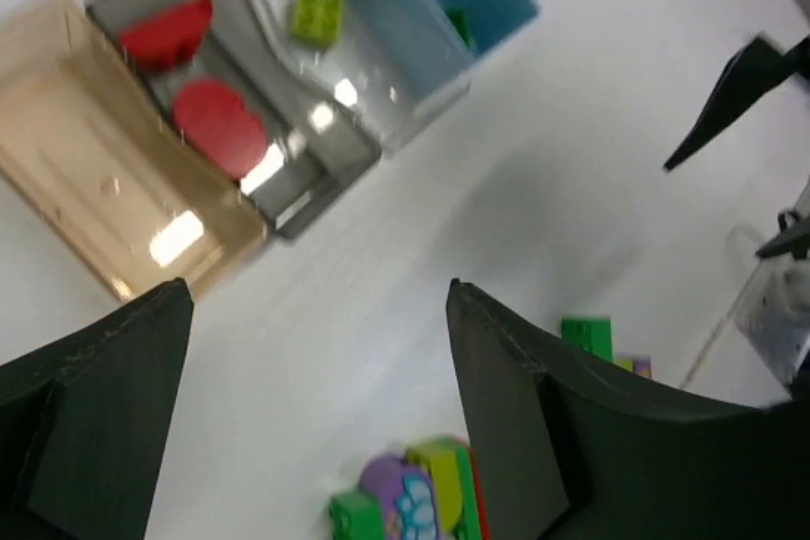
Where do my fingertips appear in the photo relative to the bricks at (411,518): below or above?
In the photo, the fingertips are above the bricks at (411,518).
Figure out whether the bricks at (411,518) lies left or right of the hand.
Right, as far as I can tell.
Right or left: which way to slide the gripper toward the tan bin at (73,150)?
Easy: left.
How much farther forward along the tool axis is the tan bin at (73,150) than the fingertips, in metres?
Close to 0.167 metres.
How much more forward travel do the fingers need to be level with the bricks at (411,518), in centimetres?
0.6 centimetres along the approach axis.
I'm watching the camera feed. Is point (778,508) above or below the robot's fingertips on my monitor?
Point (778,508) appears below the robot's fingertips in the picture.
